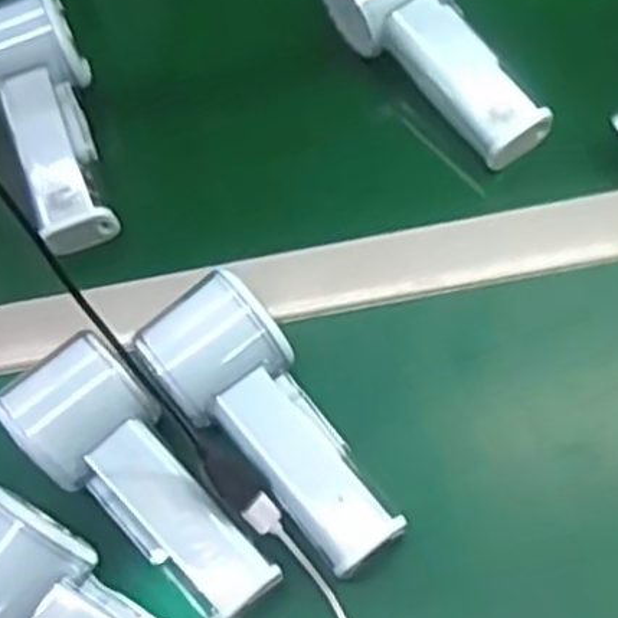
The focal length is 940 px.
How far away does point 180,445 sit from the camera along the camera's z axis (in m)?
0.432

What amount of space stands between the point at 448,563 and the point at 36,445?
0.644 ft

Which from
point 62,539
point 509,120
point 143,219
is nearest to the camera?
point 62,539

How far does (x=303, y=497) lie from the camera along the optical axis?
41.4 cm

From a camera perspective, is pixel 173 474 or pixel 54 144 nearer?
pixel 173 474

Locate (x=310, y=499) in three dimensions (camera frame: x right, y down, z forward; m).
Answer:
(0.001, 0.085, 0.414)

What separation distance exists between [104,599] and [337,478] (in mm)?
116

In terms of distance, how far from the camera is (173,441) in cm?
43.3

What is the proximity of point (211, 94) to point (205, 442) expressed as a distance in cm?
49.1

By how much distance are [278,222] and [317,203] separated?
0.137 ft

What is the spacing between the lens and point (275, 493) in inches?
16.49

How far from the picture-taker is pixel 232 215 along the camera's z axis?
2.884 feet

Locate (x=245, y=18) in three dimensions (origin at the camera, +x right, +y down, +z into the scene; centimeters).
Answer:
(-5.4, -24.9, 84.1)

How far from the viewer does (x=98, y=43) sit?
30.81 inches

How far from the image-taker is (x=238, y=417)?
0.432 m

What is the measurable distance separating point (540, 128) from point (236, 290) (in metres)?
0.195

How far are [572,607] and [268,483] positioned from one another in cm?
15.3

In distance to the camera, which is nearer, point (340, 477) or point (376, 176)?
point (340, 477)

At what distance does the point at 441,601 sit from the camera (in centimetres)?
42.1

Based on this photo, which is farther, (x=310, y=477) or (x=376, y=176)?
(x=376, y=176)

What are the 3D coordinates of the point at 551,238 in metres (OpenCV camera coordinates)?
(0.126, -0.036, 0.487)

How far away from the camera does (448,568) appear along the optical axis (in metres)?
0.426

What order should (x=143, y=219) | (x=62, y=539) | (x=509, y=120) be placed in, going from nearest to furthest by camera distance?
1. (x=62, y=539)
2. (x=509, y=120)
3. (x=143, y=219)
